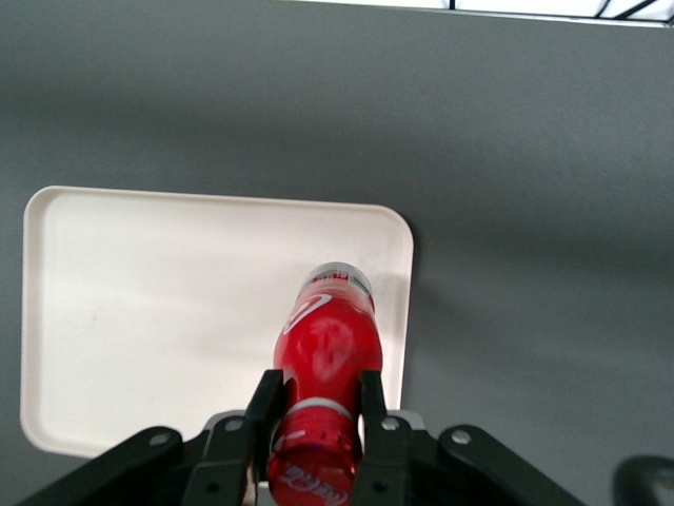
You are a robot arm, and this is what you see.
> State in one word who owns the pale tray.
Unknown
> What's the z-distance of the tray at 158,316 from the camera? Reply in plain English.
The depth of the tray at 158,316 is 15.5 inches.
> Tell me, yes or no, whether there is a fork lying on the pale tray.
No, there is no fork on the tray.
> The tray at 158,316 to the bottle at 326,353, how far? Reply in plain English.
Measured in 3D, the distance from the tray at 158,316 to the bottle at 326,353 is 11.6 inches.
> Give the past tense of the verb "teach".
Taught
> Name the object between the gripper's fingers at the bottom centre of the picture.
A red bottle
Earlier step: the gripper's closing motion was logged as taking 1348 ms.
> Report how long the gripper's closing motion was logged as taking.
The closing motion was logged as taking 1348 ms.
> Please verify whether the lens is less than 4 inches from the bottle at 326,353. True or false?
false
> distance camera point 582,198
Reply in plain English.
In this image, the depth of point 582,198 is roughly 13.5 inches.
